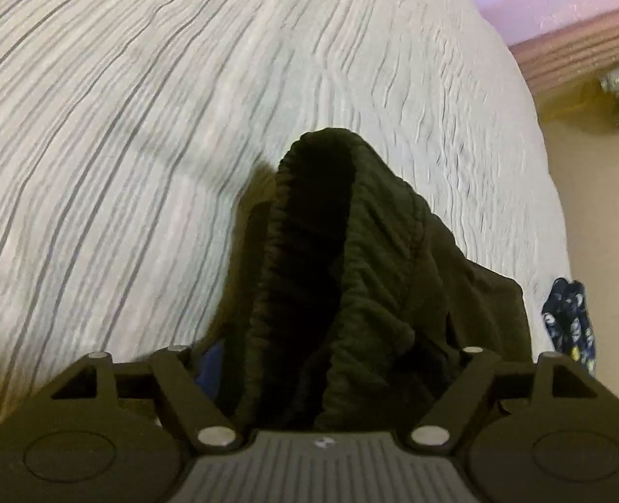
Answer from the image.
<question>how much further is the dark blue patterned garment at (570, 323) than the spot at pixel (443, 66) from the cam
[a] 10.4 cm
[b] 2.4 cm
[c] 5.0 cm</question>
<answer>a</answer>
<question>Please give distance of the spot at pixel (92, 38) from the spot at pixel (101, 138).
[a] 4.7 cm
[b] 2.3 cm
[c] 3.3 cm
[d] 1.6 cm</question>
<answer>a</answer>
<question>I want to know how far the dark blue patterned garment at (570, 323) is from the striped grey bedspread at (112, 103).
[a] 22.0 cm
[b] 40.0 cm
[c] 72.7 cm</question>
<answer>c</answer>
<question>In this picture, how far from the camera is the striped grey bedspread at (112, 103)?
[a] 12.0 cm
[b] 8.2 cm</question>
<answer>a</answer>
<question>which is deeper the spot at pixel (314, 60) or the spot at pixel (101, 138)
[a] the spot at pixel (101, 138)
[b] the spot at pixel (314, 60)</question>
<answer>b</answer>
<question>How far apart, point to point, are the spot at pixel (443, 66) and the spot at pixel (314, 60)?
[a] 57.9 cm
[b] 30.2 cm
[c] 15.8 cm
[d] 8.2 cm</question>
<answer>b</answer>
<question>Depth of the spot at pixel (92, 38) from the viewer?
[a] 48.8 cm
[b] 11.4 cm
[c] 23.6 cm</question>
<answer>b</answer>
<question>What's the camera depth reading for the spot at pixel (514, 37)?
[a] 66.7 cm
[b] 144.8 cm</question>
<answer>b</answer>
